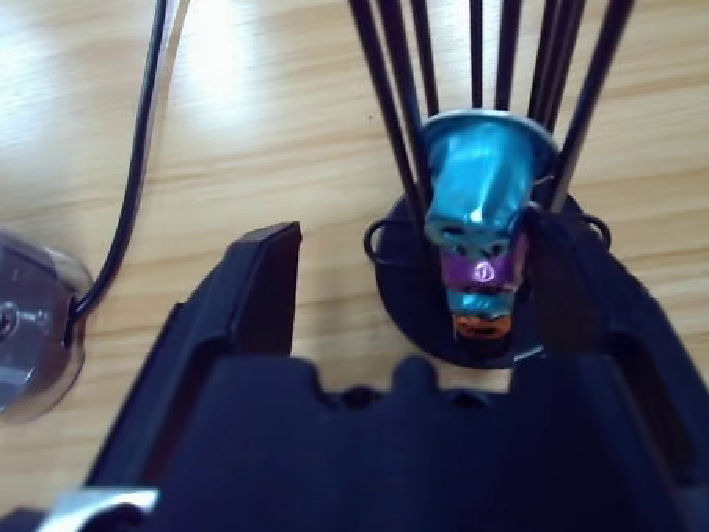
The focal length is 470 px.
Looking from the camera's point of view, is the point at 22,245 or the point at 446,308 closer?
the point at 446,308

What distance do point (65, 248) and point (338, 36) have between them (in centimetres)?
21.4

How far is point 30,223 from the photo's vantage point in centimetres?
31.2

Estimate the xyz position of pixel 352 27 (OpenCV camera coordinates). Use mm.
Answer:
(-2, -160, 309)

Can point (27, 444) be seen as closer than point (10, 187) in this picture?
Yes

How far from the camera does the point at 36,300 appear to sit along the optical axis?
0.25m

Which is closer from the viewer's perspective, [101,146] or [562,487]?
[562,487]

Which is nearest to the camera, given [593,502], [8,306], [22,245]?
[593,502]

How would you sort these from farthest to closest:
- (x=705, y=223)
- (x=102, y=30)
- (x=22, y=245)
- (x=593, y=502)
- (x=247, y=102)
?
(x=102, y=30) → (x=247, y=102) → (x=22, y=245) → (x=705, y=223) → (x=593, y=502)

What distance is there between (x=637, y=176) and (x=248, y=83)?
245 millimetres

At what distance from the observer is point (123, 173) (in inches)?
12.16

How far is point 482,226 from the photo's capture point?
101mm

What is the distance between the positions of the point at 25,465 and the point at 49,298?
3.35 inches

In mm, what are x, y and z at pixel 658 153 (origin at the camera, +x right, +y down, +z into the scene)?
(164, -61, 233)

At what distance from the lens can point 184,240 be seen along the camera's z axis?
0.28 meters

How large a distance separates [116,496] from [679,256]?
0.810 ft

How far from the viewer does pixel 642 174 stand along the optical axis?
0.759 feet

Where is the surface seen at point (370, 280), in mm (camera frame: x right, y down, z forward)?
(9, 7, 248)

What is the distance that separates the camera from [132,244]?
0.951 feet

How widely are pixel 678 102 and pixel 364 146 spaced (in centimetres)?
18.1

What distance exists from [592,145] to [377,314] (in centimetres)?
15.1

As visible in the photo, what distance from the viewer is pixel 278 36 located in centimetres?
32.0

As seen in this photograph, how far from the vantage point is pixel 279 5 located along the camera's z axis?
1.084 feet
